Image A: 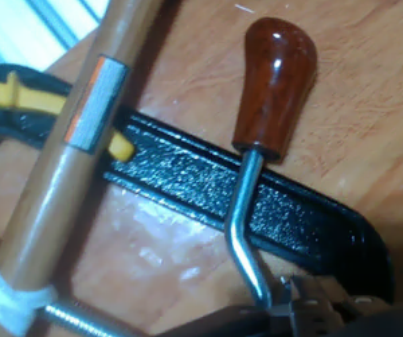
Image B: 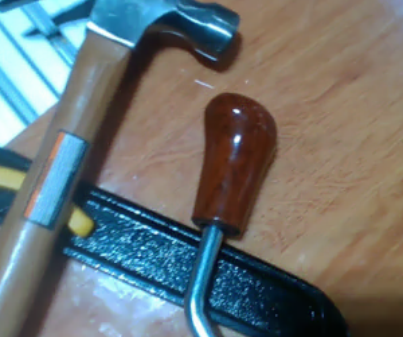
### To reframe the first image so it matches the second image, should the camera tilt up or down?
up

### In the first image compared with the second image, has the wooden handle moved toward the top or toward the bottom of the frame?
toward the top

